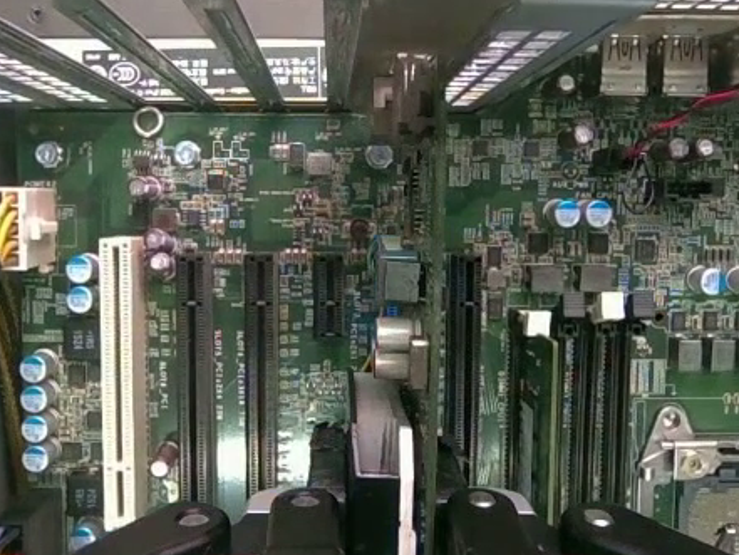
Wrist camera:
Q: Depth to the spot at pixel (x=483, y=173), please. In millimeters, please. Return JSON.
A: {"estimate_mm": 202}
Q: For the log: distance between the spot at pixel (x=161, y=200) and the spot at pixel (x=733, y=47)? In millimeters, please. Return JSON.
A: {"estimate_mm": 169}
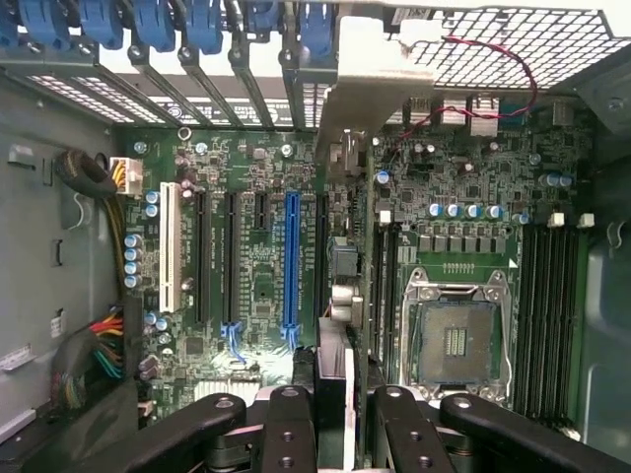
Q: Depth to the spot at pixel (x=85, y=324), please. In millimeters, please. Return JSON.
A: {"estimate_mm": 235}
Q: For the log: distance between the spot at pixel (x=503, y=267) and the spot at pixel (x=68, y=150)? In millimeters, please. Return JSON.
A: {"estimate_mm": 282}
